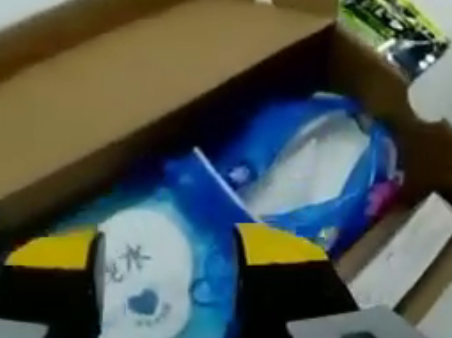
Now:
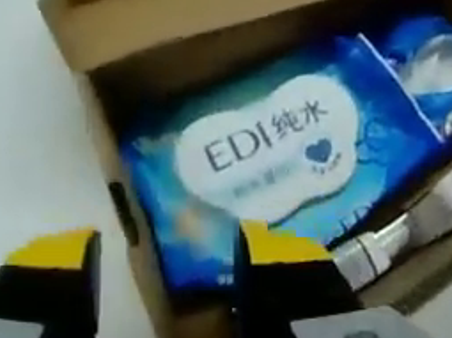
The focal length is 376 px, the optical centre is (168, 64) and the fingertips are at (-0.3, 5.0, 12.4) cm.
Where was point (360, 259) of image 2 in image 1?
out of view
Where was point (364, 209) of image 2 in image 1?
out of view
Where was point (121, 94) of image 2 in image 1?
out of view
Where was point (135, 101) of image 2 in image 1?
out of view
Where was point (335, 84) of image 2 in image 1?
[165, 217]
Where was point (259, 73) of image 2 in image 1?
[79, 212]
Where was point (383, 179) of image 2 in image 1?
[225, 325]
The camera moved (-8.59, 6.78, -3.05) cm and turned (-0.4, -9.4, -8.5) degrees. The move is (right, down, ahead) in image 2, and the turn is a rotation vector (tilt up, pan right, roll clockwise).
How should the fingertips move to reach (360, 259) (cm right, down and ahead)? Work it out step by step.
In image 1: out of view, so can't triangulate
Estimated depth ≈ 16.1 cm
Right of the camera ≈ 10.2 cm
Down from the camera ≈ 10.4 cm
Offset = (right, down, depth) − fingertips = (10.2, 10.4, 16.1) − (-0.3, 5.0, 12.4) = (10.5, 5.4, 3.7) cm
Would the fingertips close on that exact spot? no
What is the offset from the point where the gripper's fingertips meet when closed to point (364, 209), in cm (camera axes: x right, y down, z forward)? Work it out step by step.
In image 1: out of view, so can't triangulate
Estimated depth ≈ 16.9 cm
Right of the camera ≈ 10.4 cm
Down from the camera ≈ 7.7 cm
Offset = (right, down, depth) − fingertips = (10.4, 7.7, 16.9) − (-0.3, 5.0, 12.4) = (10.7, 2.7, 4.5) cm
Would the fingertips close on that exact spot? no
